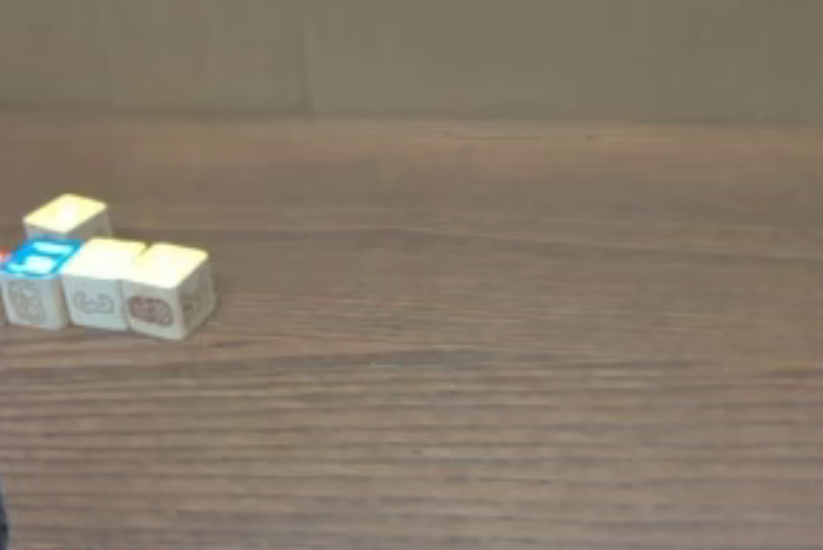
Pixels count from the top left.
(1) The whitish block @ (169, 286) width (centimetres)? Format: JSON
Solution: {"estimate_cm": 3.9}
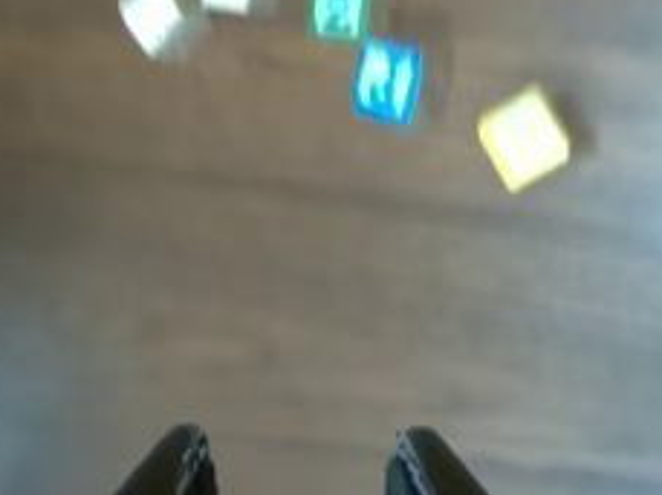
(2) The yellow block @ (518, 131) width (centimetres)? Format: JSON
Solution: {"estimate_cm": 3.2}
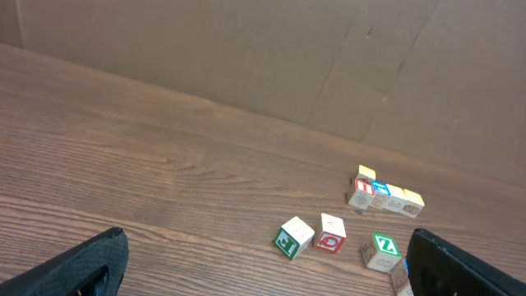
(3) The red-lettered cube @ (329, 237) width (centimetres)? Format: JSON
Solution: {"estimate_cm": 3.4}
